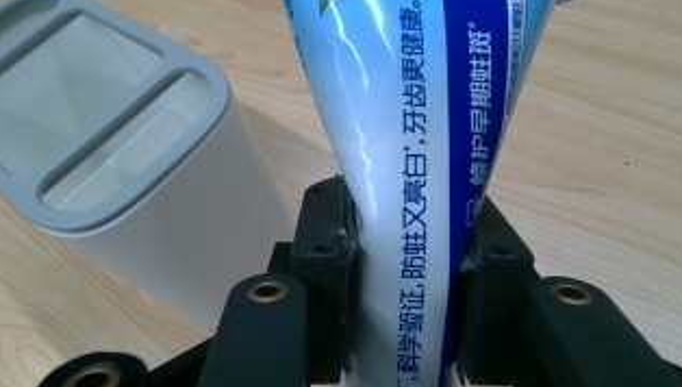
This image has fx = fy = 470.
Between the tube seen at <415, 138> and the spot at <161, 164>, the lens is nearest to the tube seen at <415, 138>.
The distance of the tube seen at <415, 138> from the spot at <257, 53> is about 0.30 m.
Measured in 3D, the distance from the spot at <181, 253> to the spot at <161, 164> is 0.04 m.
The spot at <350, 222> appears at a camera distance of 0.08 m.
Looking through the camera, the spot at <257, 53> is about 0.34 m away.
